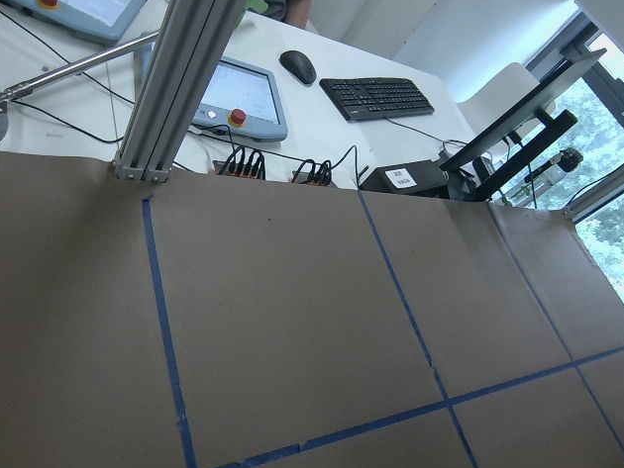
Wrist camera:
what is distance of the surface at [384, 142] to the camera
(in centimeters)
Answer: Somewhere near 125.1 cm.
Roughly how far is the surface at [215, 447] from the surface at [312, 118] in the actual scene? (in centimeters)
Answer: ~83.3 cm
Quick one: depth of the surface at [312, 118]? (in centimeters)
Answer: Roughly 113.3 cm from the viewpoint.
which of the surface at [516, 338] and the surface at [130, 264] does the camera see from farther away
Answer: The surface at [516, 338] is more distant.
What is the direct line distance between the surface at [130, 264] and the surface at [45, 300]? (in centimeters)
Answer: I'd say 10.0 cm.
In this picture, how far from the camera is the surface at [215, 447]? (in centimeters)
Answer: Around 48.1 cm.
